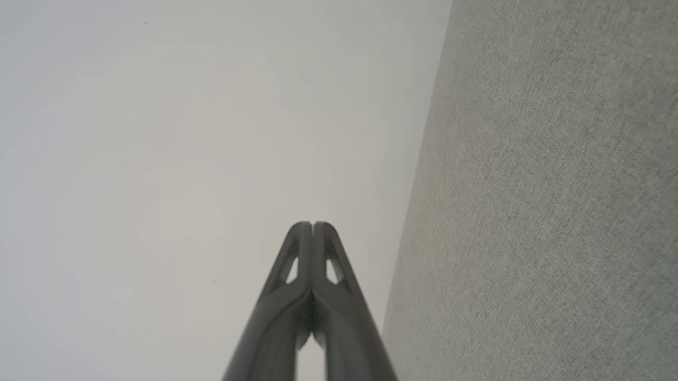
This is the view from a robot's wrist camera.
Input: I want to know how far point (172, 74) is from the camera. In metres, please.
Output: 0.568
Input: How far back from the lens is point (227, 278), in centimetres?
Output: 69.1
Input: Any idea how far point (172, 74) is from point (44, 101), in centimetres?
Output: 19.8
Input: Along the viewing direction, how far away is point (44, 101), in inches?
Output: 21.5
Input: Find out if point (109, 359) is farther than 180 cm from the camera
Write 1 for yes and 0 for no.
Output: 0
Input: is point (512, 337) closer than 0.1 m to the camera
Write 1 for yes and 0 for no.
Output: 0
